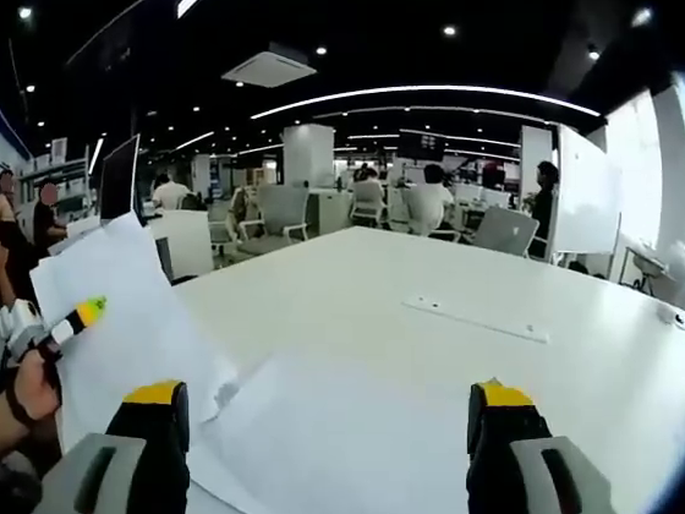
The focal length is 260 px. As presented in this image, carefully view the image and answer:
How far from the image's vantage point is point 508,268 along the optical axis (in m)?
0.691

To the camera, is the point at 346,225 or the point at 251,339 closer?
the point at 251,339

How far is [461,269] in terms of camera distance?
67.3 cm

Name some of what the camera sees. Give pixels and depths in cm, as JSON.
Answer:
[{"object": "loose sheet", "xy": [340, 458], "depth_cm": 18.0}, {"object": "counter", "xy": [426, 305], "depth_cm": 47.5}]

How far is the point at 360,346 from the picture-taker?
0.350 m

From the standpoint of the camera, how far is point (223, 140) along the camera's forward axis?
14.889 ft

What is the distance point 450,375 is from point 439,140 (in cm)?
307.8

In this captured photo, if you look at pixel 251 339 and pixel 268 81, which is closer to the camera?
pixel 251 339

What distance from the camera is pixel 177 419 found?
6.1 centimetres

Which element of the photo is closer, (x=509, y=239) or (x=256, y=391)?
(x=256, y=391)

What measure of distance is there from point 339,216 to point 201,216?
7.436 ft

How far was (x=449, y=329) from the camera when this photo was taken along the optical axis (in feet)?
1.282

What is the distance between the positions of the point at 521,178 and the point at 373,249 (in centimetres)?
536.0

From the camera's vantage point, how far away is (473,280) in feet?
1.960

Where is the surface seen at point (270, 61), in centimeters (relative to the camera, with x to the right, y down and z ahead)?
(-81.2, -237.5, 236.6)

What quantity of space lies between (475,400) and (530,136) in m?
6.094

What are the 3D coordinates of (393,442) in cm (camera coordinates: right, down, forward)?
(5.1, 17.5, 19.6)

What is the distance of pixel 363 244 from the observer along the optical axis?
898mm
